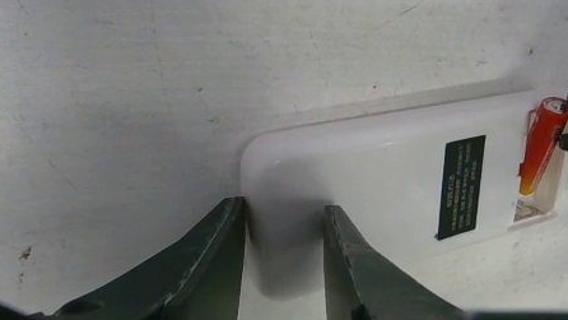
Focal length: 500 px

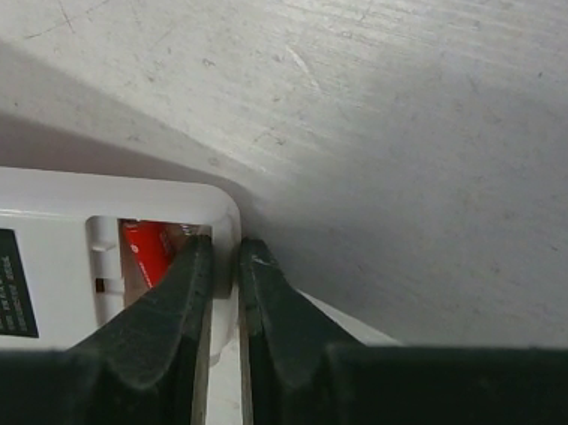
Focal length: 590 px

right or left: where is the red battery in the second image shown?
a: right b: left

b

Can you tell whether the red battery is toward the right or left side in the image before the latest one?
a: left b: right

b

